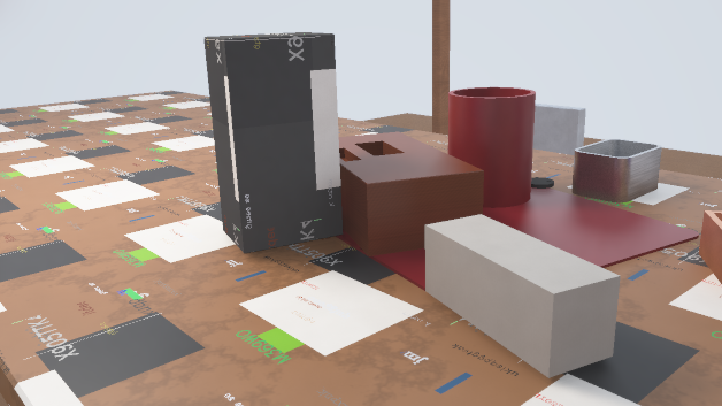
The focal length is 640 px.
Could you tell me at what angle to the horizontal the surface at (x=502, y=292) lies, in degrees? 90
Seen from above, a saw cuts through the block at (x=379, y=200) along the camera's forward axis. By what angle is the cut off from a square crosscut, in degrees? 72
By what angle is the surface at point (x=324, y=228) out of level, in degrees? 90
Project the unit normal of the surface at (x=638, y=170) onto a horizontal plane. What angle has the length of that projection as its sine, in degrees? 90
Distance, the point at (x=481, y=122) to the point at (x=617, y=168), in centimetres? 12.7
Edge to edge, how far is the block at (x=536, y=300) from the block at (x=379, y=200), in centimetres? 6.1
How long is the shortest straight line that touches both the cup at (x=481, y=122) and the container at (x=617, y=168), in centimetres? 4.2
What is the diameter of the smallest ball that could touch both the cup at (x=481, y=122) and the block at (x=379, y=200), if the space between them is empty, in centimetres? 2.3
